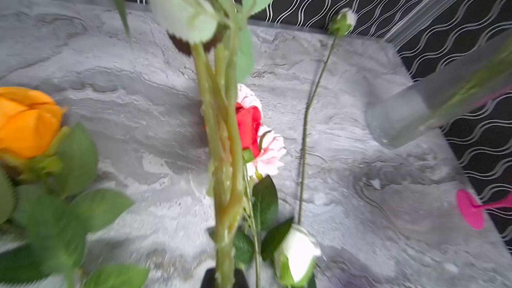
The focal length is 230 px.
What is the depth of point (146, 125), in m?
0.27
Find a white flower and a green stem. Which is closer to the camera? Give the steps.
White flower: pixel (296, 253), depth ≈ 23.8 cm
Green stem: pixel (305, 125), depth ≈ 36.6 cm
Compare the depths: 23.8 < 36.6
Closer to the camera: white flower
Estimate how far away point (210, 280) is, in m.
0.09
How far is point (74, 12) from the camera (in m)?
0.29
